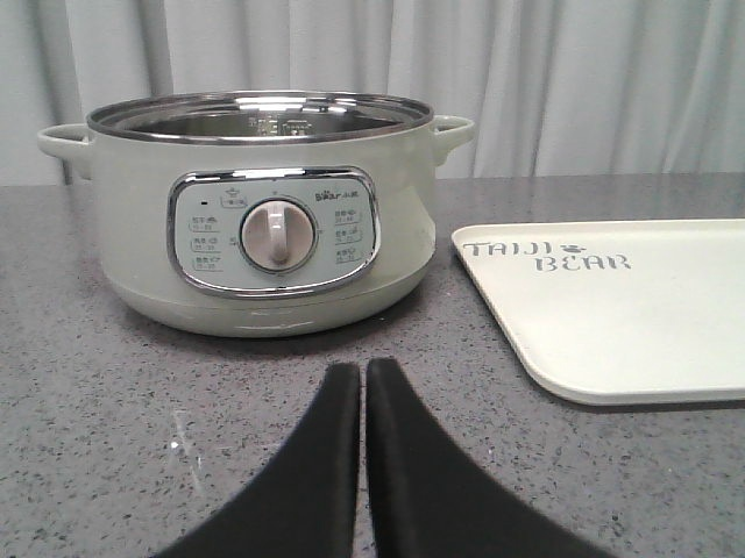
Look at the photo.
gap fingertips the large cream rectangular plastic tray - 34 centimeters
